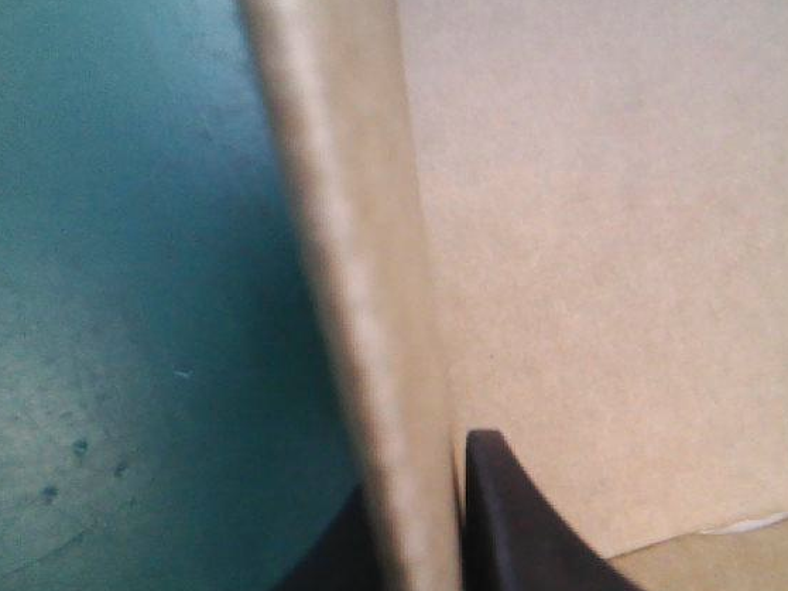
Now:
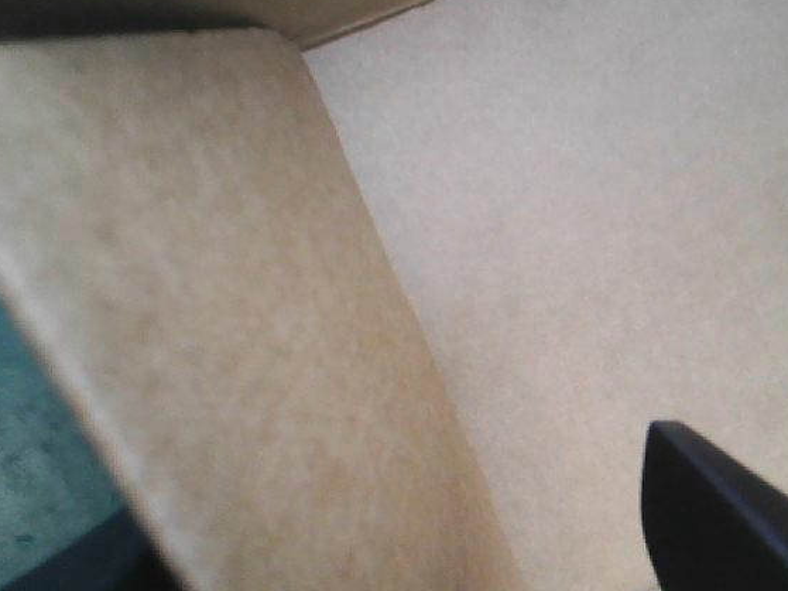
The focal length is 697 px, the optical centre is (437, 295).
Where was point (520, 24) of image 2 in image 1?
out of view
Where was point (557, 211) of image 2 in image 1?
[701, 139]
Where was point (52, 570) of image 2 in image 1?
on the gripper
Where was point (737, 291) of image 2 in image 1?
out of view
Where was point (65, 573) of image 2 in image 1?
on the gripper
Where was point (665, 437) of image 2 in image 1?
on the gripper
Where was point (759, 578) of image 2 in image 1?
on the gripper
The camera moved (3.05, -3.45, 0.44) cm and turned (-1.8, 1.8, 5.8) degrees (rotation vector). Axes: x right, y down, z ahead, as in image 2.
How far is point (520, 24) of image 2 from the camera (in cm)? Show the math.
In image 1: out of view, so can't triangulate
Depth ≈ 18.6 cm
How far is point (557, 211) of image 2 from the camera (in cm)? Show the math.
In image 1: (701, 139)
Lens distortion: small
Corrected for the turn = (701, 139) rotated by (1.8, -1.8, -5.8) degrees = (660, 93)
Parallax in y = 93 - 211 = -118 px
Pixels from centre = 93 - 295 = -202 px
Depth = (focal length * move down - pixels from centre * move ahead) / parallax = (697 * (-3.45) - (-202) * 0.44) / (-118) = (-2404.65 - (-88.88)) / (-118) = -2315.77 / (-118) = 19.6 cm
